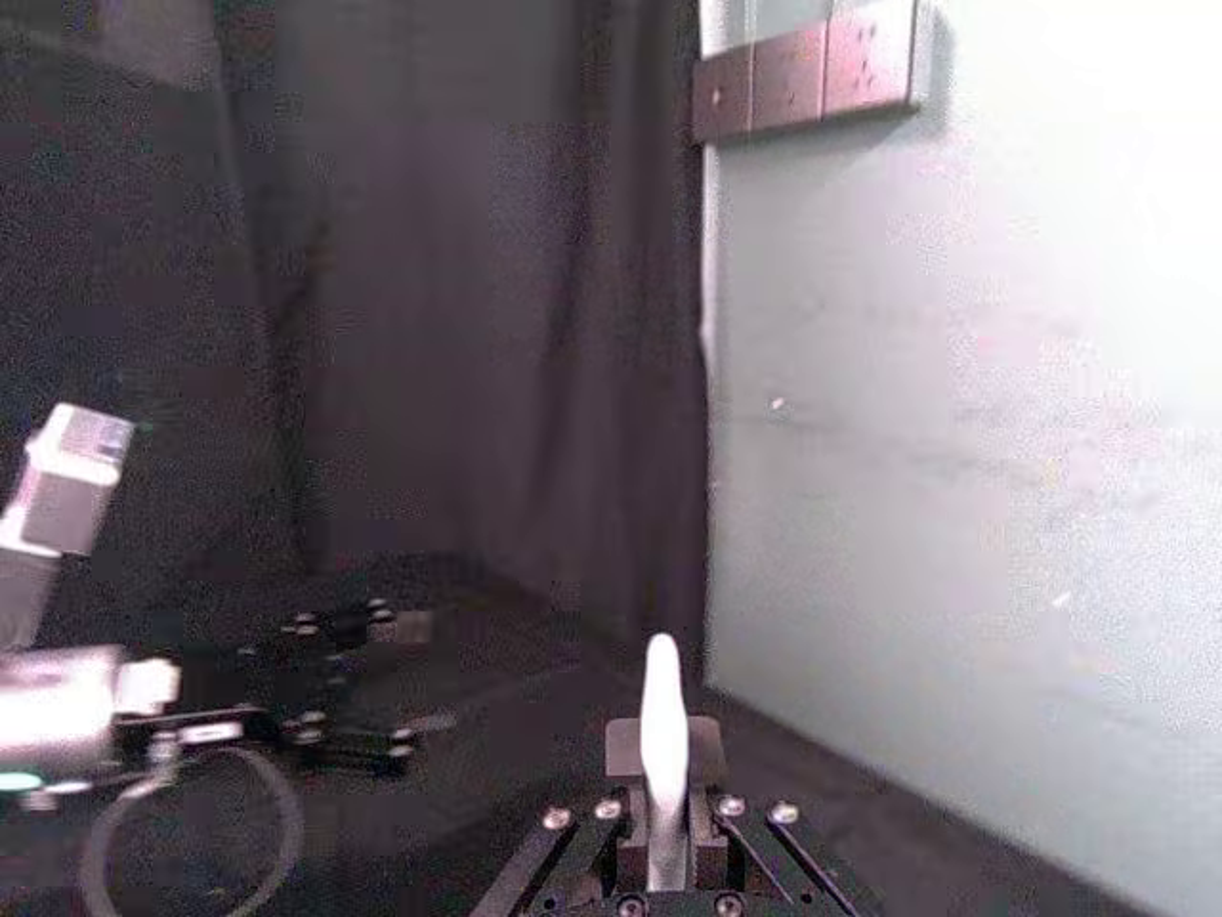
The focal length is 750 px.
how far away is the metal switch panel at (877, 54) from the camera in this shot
Depth: 68.7 centimeters.

